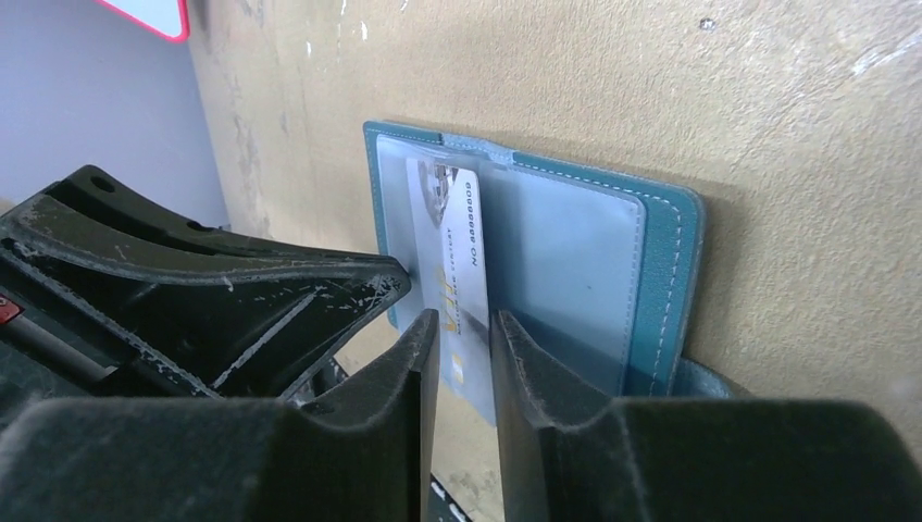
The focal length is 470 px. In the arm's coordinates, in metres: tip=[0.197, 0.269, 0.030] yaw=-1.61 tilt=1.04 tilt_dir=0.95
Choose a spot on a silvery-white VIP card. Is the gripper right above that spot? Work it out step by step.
Silvery-white VIP card: pixel (443, 185)
Going straight down, the gripper lands at: (486, 309)
Gap right in the image ≈ -0.021 m
Gap up in the image ≈ 0.037 m
Image right, in the arm's axes = (cos(yaw), sin(yaw)) = (cos(-1.61), sin(-1.61)) = (-0.039, -0.999)
Image up, in the arm's axes = (-sin(yaw), cos(yaw)) = (0.999, -0.039)
Move = gap right × image right + gap up × image up = -0.021 × (-0.039, -0.999) + 0.037 × (0.999, -0.039) = (0.038, 0.020) m
Goal = tip + move = (0.197, 0.269) + (0.038, 0.020) = (0.235, 0.289) m
Distance to move = √(0.038² + 0.020²) = 0.043 m
Lined up (within 0.02 m)? 0.043 ≥ 0.02, so no
